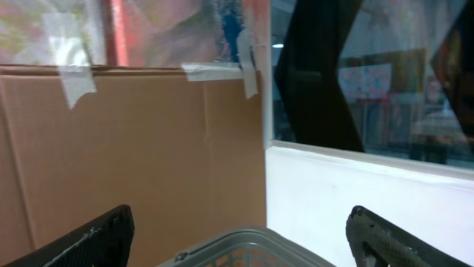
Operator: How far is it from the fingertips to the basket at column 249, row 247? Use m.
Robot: 0.423 m.
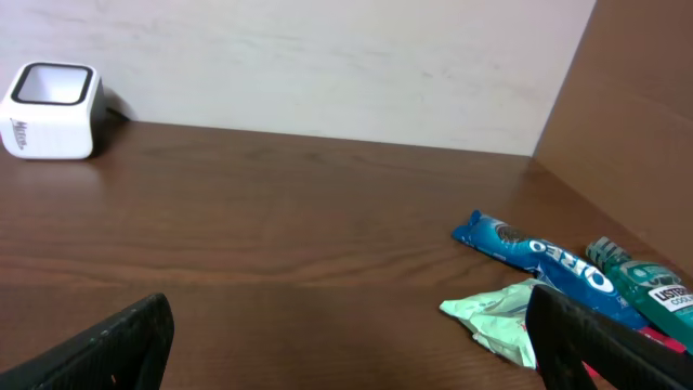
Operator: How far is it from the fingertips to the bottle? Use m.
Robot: 0.412 m.
